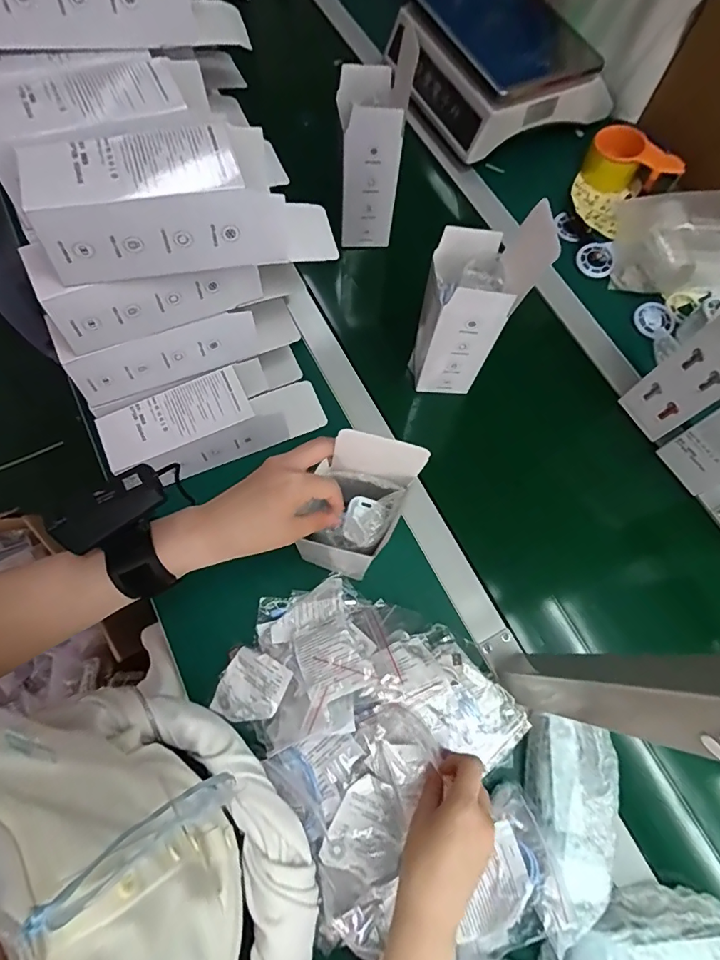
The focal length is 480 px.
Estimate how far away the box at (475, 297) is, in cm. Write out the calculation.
Edge pixels: (545, 199), (415, 389)
Real span: about 26.4 cm
Apparent span = sqrt((545 - 415)^2 + (389 - 199)^2) = 230 px
Distance from the camera = focal length * real span / apparent span = 480 * 26.4 / 230 = 55.1 cm
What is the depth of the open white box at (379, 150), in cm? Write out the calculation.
Edge pixels: (406, 28), (371, 248)
Real span: about 29.2 cm
Apparent span = sqrt((406 - 371)^2 + (248 - 28)^2) = 223 px
Distance from the camera = focal length * real span / apparent span = 480 * 29.2 / 223 = 62.9 cm
